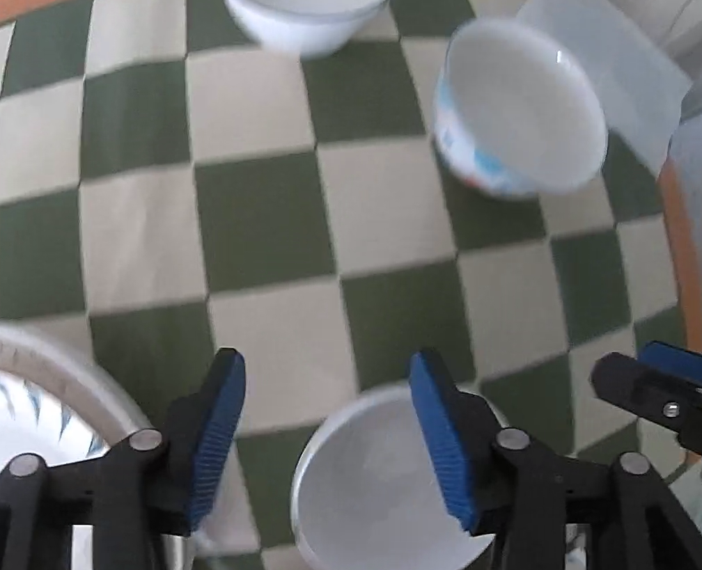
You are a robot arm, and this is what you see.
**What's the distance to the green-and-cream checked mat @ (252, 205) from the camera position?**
Approx. 23.8 cm

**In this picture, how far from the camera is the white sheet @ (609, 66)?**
Approx. 29.9 cm

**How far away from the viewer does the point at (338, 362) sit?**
Approx. 24.1 cm

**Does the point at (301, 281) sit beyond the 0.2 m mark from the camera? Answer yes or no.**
Yes

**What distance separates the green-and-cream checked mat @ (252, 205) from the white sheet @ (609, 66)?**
Approx. 33.5 cm

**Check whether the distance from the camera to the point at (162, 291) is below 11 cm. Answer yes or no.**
No

